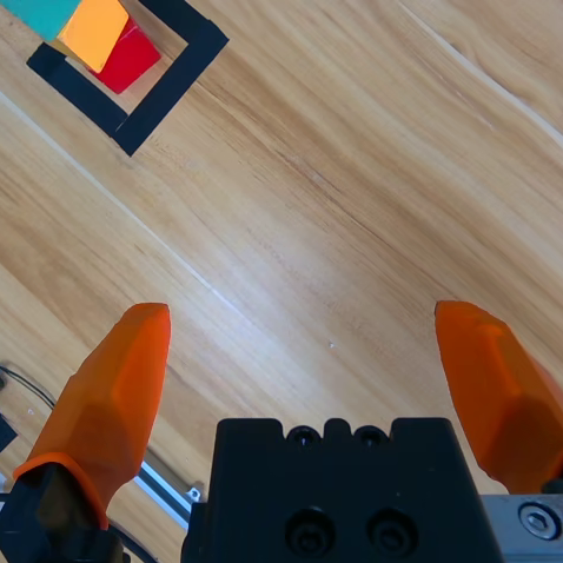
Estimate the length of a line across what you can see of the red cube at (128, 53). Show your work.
Physical span ≈ 4.0 cm
Edges: (101, 81), (146, 36)
Span in pixels = √((146 - 101)² + (81 - 36)²) = 64 px
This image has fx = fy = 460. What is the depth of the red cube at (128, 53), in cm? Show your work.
Depth = focal length × physical span / span in pixels = 460 × 4.0 / 64 = 28.8 cm
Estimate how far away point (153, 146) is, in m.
0.31
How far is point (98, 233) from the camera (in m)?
0.32
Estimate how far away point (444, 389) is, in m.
0.30
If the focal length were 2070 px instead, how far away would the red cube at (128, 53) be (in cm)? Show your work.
Depth = focal length × physical span / span in pixels = 2070 × 4.0 / 64 = 129.4 cm
